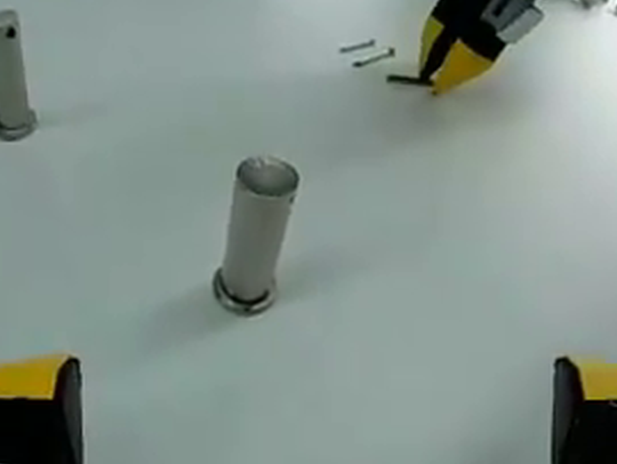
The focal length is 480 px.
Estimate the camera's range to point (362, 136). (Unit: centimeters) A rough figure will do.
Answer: Looks like 28 centimeters.
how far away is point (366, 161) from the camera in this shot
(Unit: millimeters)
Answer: Its depth is about 270 millimeters.
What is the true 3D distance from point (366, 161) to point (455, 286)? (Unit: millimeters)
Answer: ~90 millimeters
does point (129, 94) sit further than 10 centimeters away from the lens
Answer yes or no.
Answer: Yes
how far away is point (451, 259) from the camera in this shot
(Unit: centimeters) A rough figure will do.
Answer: Roughly 23 centimeters from the viewpoint.
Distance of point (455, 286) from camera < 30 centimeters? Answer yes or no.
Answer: Yes
